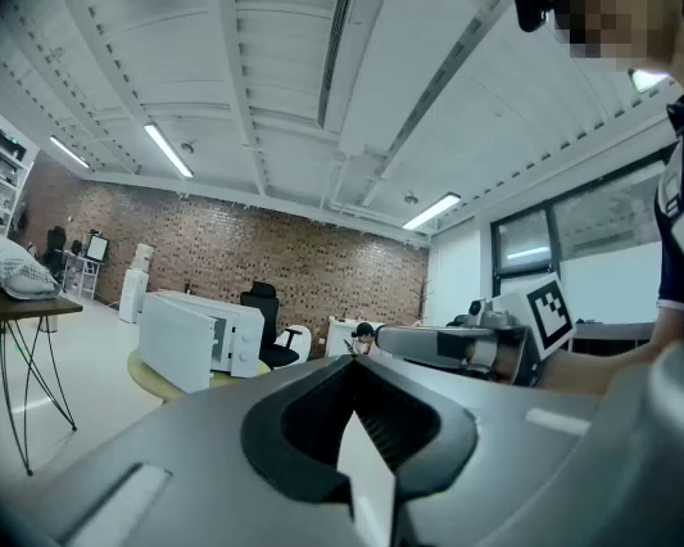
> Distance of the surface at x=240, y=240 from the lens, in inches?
123.1
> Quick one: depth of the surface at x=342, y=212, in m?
3.492
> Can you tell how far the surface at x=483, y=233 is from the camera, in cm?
253.5
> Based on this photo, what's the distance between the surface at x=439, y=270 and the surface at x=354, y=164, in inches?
93.4
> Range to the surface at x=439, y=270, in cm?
332.8
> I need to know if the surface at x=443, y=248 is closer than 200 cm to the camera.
no
